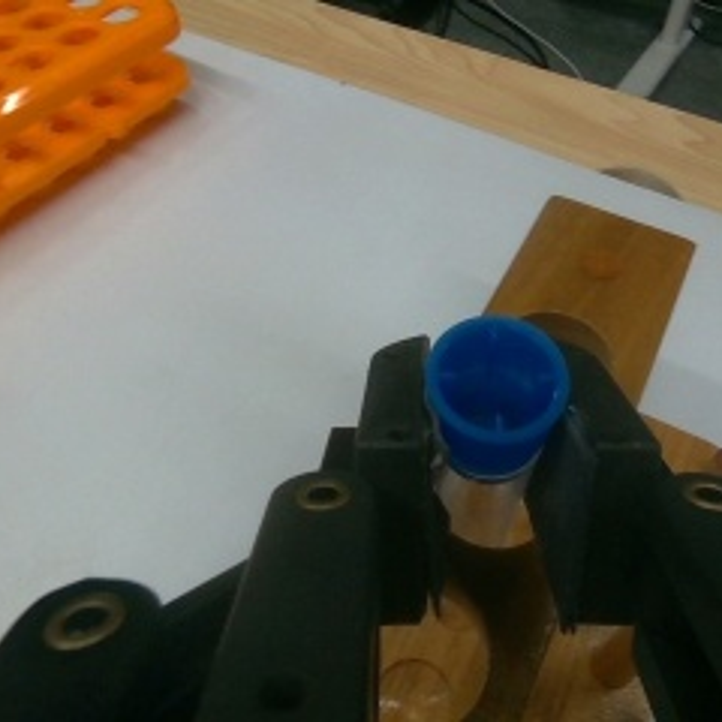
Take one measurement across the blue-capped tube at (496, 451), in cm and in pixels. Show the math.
Real size: about 3.4 cm
Endpoints: (496, 317), (496, 546)
Apparent size = 546 - 317 = 229 px
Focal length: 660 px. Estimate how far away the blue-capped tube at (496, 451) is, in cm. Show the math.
Depth = focal length * real size / apparent size = 660 * 3.4 / 229 = 9.8 cm
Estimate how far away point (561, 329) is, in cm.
13.1
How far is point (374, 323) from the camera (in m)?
0.24
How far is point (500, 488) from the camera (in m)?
0.09
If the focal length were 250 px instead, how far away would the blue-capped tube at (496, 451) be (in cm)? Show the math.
Depth = focal length * real size / apparent size = 250 * 3.4 / 229 = 3.7 cm
